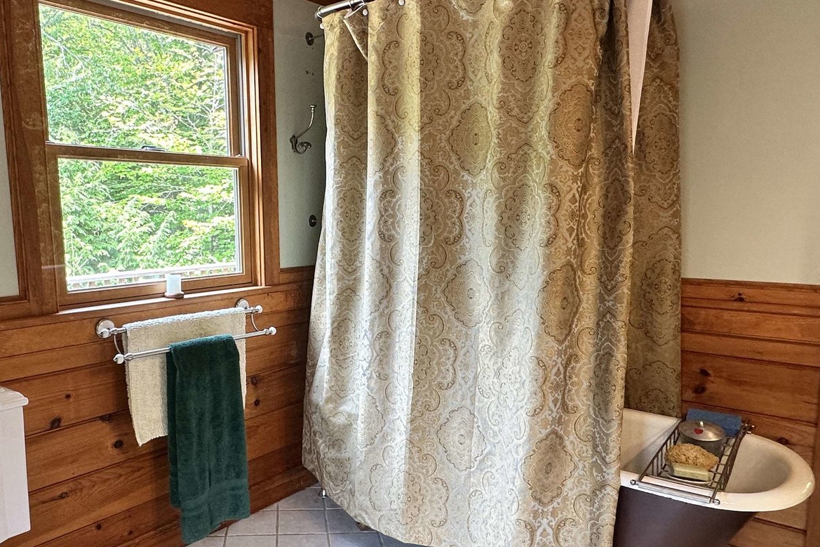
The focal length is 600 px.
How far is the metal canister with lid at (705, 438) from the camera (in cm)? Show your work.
Endpoints: (678, 425), (725, 444)
True size ≈ 16.5 cm
Size in pixels = √((725 - 678)² + (444 - 425)²) = 51 px
Distance from the camera = focal length × true size / size in pixels = 600 × 16.5 / 51 = 194.1 cm
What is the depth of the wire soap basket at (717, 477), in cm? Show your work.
Endpoints: (632, 485), (749, 429)
True size ≈ 38.0 cm
Size in pixels = √((749 - 632)² + (485 - 429)²) = 130 px
Distance from the camera = focal length × true size / size in pixels = 600 × 38.0 / 130 = 175.4 cm
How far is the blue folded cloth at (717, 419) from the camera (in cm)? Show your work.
Endpoints: (685, 415), (741, 427)
True size ≈ 19.7 cm
Size in pixels = √((741 - 685)² + (427 - 415)²) = 57 px
Distance from the camera = focal length × true size / size in pixels = 600 × 19.7 / 57 = 207.4 cm
